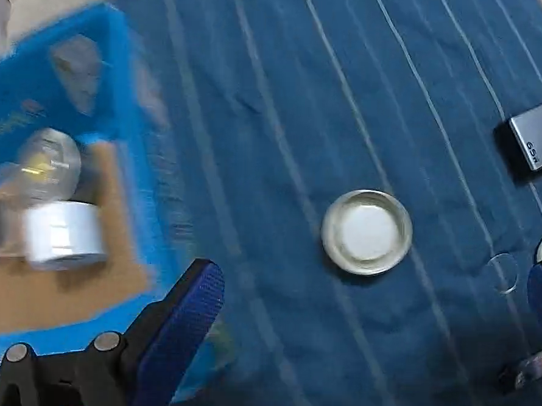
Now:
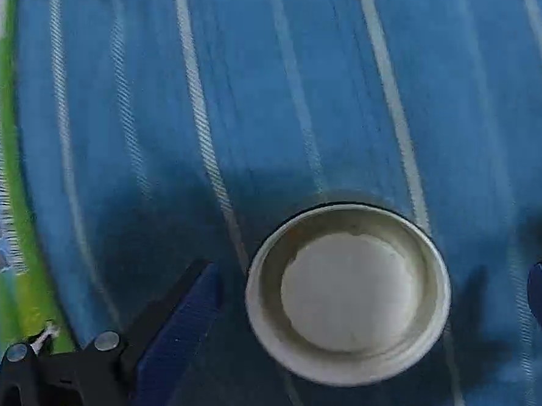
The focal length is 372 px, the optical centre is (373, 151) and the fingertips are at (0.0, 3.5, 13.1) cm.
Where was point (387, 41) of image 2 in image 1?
[368, 131]
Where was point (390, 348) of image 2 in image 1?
[386, 255]
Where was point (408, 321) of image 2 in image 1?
[394, 243]
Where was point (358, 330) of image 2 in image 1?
[373, 248]
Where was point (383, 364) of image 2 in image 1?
[387, 264]
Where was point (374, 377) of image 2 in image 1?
[381, 270]
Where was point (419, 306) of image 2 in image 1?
[398, 236]
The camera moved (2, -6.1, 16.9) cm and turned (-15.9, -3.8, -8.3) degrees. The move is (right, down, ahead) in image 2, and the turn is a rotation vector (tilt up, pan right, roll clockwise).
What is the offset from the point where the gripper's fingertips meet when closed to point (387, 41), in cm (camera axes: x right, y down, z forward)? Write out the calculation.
Same point in image 1: (368, 131)
Lens distortion: small
Corrected for the turn = (368, 131) rotated by (15.9, 3.8, 8.3) degrees = (404, 25)
Disparity in x = 404 - 387 = 17 px
Pixels from centre = 404 - 373 = 31 px
Depth = (focal length · move right - pixels from centre · move ahead) / disparity = (372 · 2 - 31 · 16.9) / 17 = (744 - 523.9) / 17 = 220.1 / 17 = 12.9 cm
Right of the camera ≈ 0.5 cm
Down from the camera ≈ -4.0 cm
Offset = (right, down, depth) - fingertips = (0.5, -4.0, 12.9) - (0.0, 3.5, 13.1) = (0.5, -7.5, -0.2) cm
Would closing now pinch that exact spot? no
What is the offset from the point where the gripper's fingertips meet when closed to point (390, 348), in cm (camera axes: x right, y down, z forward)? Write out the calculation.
Same point in image 1: (386, 255)
Lens distortion: large, but it has little effect on this depth
Corrected for the turn = (386, 255) rotated by (15.9, 3.8, 8.3) degrees = (403, 152)
Disparity in y = 152 - 348 = -196 px
Pixels from centre = 152 - 151 = 1 px
Depth = (focal length · move down - pixels from centre · move ahead) / disparity = (372 · (-6.1) - 1 · 16.9) / (-196) = (-2269.2 - 16.9) / (-196) = -2286.1 / (-196) = 11.7 cm
Right of the camera ≈ 0.6 cm
Down from the camera ≈ 6.9 cm
Offset = (right, down, depth) - fingertips = (0.6, 6.9, 11.7) - (0.0, 3.5, 13.1) = (0.6, 3.4, -1.4) cm
Would closing now pinch that exact spot? no
